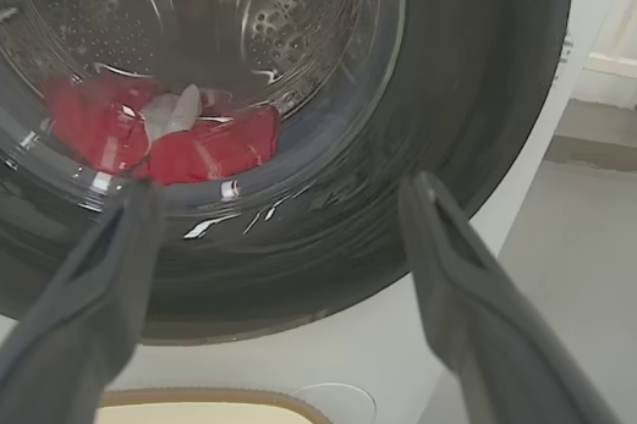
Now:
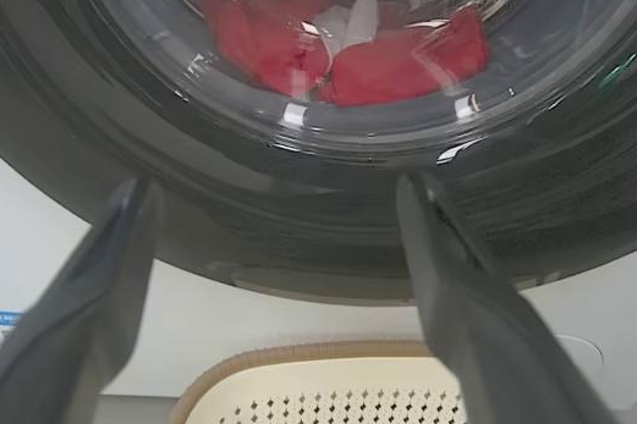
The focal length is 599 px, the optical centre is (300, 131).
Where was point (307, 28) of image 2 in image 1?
[134, 114]
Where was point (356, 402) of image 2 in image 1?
out of view
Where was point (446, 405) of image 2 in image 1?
out of view
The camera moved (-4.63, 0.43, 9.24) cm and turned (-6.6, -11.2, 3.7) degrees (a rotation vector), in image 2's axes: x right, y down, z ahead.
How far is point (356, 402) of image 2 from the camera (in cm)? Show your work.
Match in image 1: out of view, so can't triangulate
Depth by eye ≈ 47.2 cm
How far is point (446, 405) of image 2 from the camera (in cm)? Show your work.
Match in image 1: out of view, so can't triangulate
Depth by eye ≈ 47.4 cm
